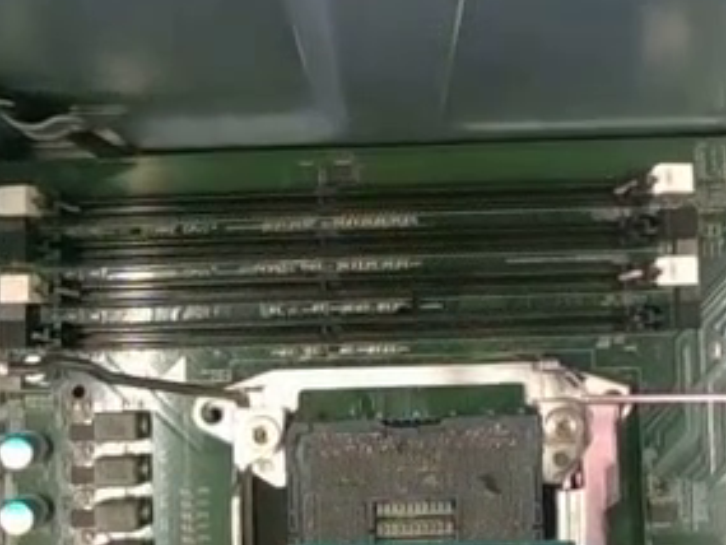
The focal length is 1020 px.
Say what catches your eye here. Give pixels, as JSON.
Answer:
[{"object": "thin wire lever", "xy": [722, 401]}]

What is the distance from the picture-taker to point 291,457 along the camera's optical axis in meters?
0.233

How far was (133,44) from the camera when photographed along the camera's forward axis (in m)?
0.182

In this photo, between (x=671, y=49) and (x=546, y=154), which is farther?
(x=546, y=154)

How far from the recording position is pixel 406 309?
0.238 m

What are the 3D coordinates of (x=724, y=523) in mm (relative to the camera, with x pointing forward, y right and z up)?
(232, 84, -59)

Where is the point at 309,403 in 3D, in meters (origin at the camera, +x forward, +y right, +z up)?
(0.236, -0.012, -0.031)

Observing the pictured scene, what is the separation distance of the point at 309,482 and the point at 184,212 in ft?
0.231

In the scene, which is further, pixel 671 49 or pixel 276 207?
pixel 276 207

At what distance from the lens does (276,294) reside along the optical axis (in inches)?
9.44

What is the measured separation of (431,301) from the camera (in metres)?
0.238

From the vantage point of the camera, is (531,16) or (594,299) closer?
(531,16)

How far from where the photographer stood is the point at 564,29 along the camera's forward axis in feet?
0.578

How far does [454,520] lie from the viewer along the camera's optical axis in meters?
0.231

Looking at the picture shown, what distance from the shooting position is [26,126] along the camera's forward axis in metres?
0.223

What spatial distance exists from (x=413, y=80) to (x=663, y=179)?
64mm

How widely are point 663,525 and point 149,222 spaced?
141 mm

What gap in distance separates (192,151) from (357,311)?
0.057m
